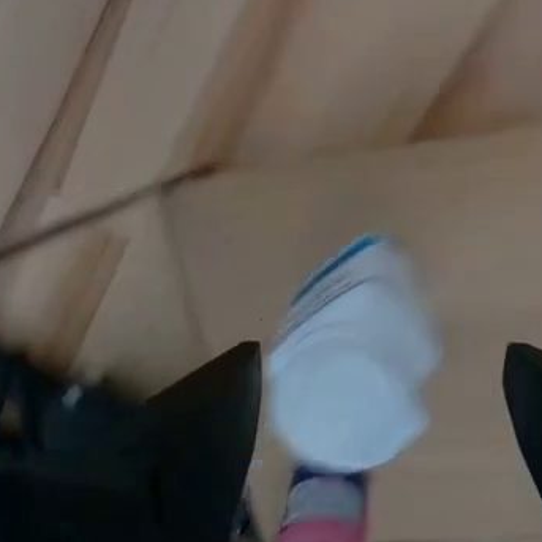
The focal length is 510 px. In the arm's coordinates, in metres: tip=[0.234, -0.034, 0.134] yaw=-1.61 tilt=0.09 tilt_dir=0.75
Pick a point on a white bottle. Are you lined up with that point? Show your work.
White bottle: at (357, 354)
Going straight down, the gripper lands at: (385, 301)
Gap right in the image: about -0.008 m
Gap up in the image: about -0.008 m
Image right, in the arm's axes = (cos(yaw), sin(yaw)) = (cos(-1.61), sin(-1.61)) = (-0.039, -0.999)
Image up, in the arm's axes = (-sin(yaw), cos(yaw)) = (0.999, -0.039)
Move = gap right * image right + gap up * image up = -0.008 * (-0.039, -0.999) + (-0.008) * (0.999, -0.039) = (-0.008, 0.008) m
Goal = tip + move = (0.234, -0.034) + (-0.008, 0.008) = (0.226, -0.026) m
Length of the move = sqrt((-0.008)^2 + 0.008^2) = 0.011 m
Lined up (within 0.02 m)? 0.011 < 0.02, so yes
